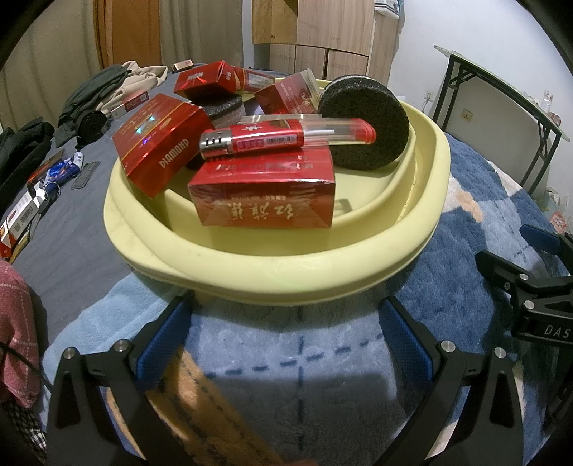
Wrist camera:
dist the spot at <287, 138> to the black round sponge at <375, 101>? 77 mm
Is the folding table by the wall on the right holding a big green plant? No, there is no big green plant on the table by the wall.
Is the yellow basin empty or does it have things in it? It has things in it.
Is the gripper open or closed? The gripper is open, with its blue-padded fingers apart.
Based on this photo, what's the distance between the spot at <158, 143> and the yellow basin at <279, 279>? 91 mm
